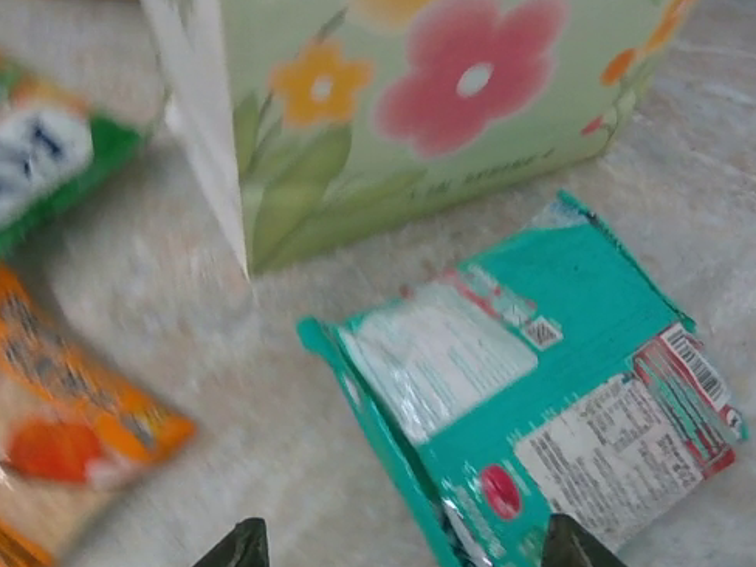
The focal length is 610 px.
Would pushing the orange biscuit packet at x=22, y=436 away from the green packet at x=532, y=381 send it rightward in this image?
no
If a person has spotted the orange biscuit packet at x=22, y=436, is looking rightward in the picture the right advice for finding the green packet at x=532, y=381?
yes
